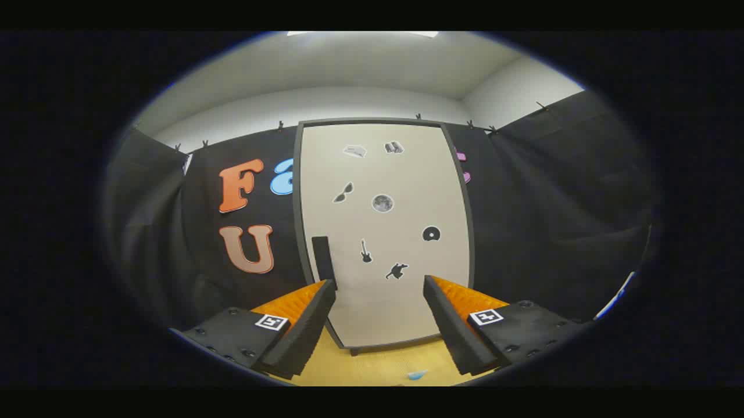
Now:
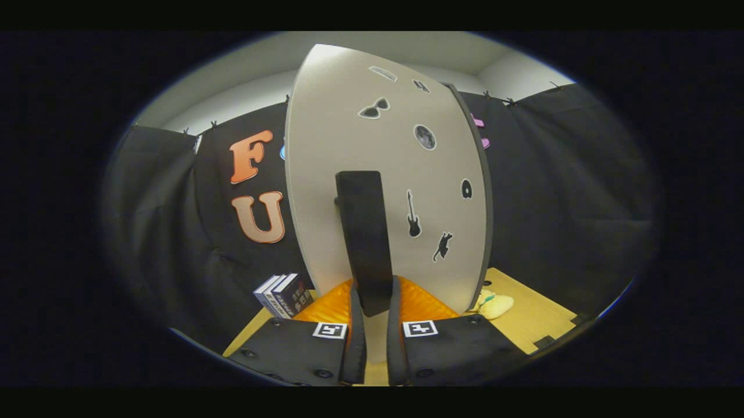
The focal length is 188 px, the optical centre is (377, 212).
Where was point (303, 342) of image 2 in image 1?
on the gripper
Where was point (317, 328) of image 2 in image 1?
on the gripper
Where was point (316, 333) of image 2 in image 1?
on the gripper
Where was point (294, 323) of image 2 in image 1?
on the gripper
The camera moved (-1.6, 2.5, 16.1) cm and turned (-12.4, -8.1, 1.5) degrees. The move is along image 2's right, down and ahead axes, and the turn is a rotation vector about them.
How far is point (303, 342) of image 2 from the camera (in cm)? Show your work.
In image 1: it moves with the camera, so can't triangulate
Estimated depth ≈ 5.5 cm
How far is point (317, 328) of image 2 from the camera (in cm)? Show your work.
In image 1: it moves with the camera, so can't triangulate
Estimated depth ≈ 6.8 cm
